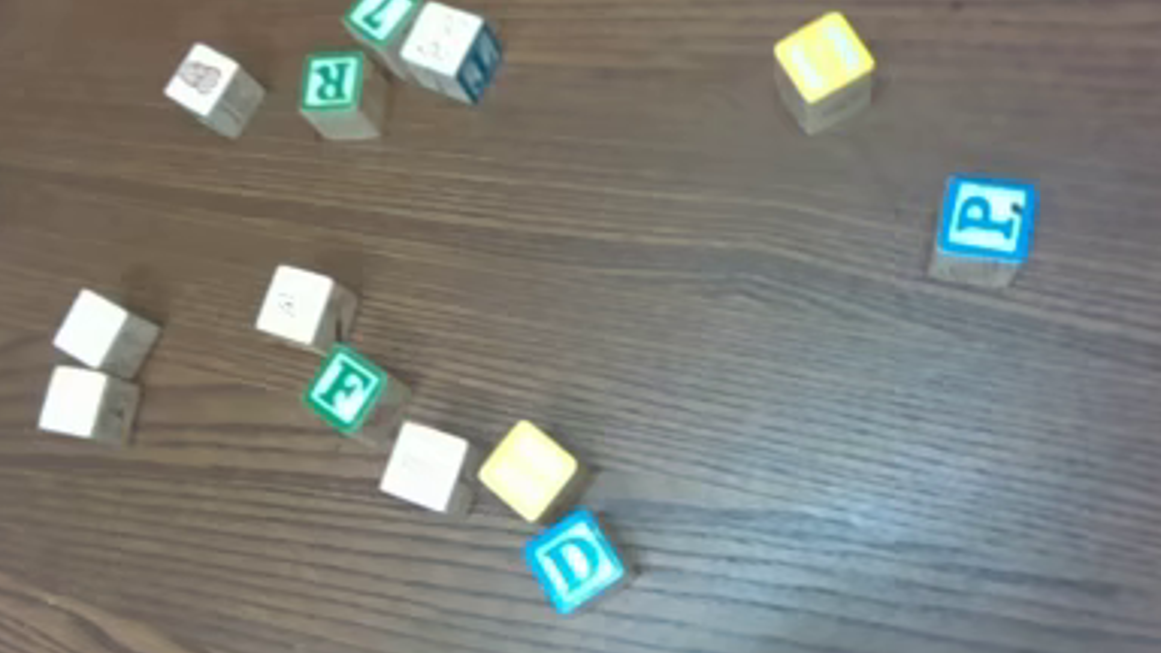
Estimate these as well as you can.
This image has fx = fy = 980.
From this camera angle, which side of the cream cube @ (210, 89) should you search to find the yellowish cube @ (530, 467): right or left? right
From the camera's perspective, is 'to the right of the yellowish cube @ (530, 467)' a wrong description of where the cream cube @ (210, 89) is? yes
